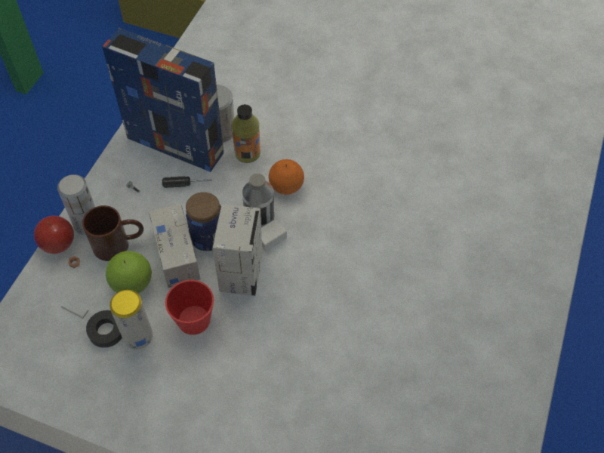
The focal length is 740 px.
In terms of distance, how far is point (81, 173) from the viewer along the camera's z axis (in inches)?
101.32

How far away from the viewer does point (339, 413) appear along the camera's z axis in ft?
4.199

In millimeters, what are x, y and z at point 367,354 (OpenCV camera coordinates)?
(118, 231, 1341)

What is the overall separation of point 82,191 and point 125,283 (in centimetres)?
19.0

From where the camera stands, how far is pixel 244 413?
127.7 cm

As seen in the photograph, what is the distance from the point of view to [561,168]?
158.3 cm

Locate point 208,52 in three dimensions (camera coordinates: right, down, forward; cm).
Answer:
(-22.0, -41.1, 175.6)

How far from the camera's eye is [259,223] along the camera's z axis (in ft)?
4.371

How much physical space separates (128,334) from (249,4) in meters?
0.949

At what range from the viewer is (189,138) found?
1.495m

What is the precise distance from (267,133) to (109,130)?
123.4 cm

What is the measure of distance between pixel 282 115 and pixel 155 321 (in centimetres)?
55.4

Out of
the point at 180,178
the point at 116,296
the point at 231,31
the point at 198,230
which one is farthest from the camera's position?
the point at 231,31

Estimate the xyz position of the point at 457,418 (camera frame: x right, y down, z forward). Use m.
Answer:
(0.267, 0.330, 1.279)

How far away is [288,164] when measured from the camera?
149.1 centimetres

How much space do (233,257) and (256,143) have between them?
334 millimetres

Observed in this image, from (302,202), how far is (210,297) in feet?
1.013

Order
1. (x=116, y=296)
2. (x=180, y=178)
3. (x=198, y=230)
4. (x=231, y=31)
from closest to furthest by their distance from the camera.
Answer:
1. (x=116, y=296)
2. (x=198, y=230)
3. (x=180, y=178)
4. (x=231, y=31)

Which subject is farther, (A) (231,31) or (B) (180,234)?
(A) (231,31)

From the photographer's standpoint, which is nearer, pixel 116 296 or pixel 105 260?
pixel 116 296

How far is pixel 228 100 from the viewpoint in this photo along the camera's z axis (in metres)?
1.526

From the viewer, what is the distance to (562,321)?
1385 millimetres
